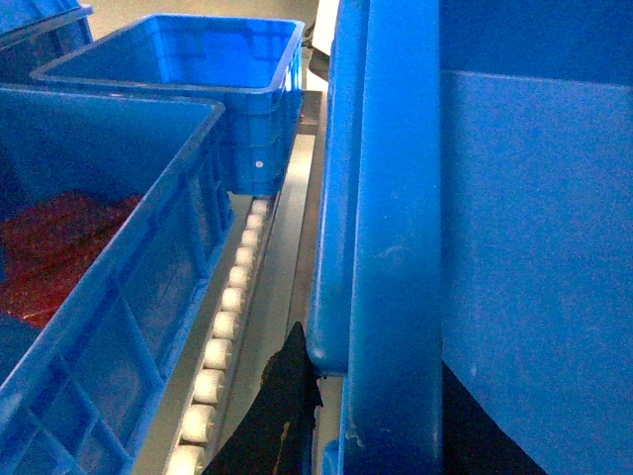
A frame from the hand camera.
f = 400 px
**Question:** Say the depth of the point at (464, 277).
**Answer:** Roughly 0.232 meters from the viewpoint.

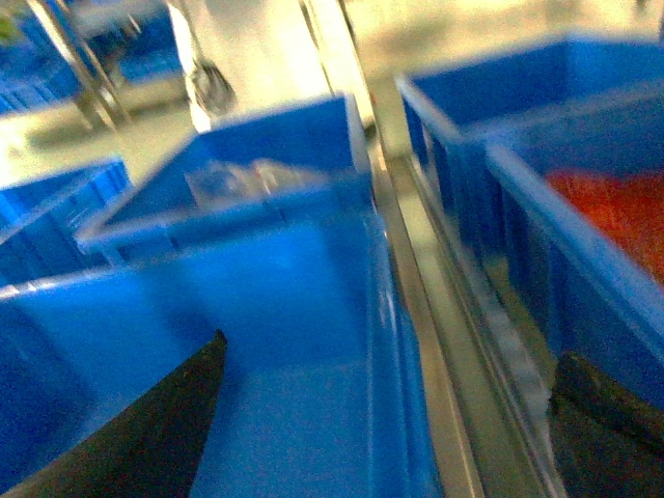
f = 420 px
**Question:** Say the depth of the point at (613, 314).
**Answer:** Roughly 0.258 meters from the viewpoint.

